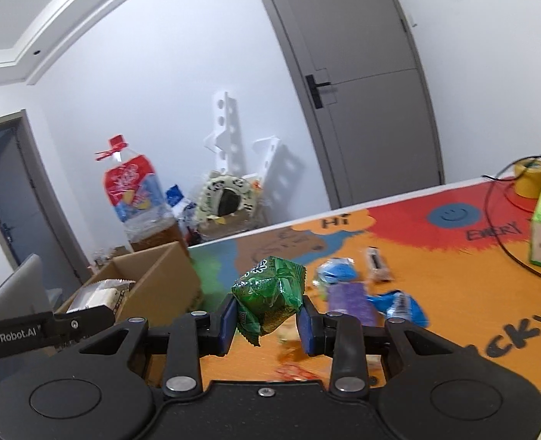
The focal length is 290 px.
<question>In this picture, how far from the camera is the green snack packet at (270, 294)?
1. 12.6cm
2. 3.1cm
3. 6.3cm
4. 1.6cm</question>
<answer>1. 12.6cm</answer>
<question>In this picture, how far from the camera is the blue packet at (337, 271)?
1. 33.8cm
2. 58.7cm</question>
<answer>1. 33.8cm</answer>
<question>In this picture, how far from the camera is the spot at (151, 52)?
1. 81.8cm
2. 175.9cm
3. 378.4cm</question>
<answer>2. 175.9cm</answer>
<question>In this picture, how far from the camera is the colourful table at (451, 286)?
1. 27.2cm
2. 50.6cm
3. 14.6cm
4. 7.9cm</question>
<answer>1. 27.2cm</answer>
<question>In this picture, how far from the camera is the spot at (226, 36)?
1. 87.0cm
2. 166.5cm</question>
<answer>2. 166.5cm</answer>
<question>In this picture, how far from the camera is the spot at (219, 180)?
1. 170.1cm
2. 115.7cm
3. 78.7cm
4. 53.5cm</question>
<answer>1. 170.1cm</answer>
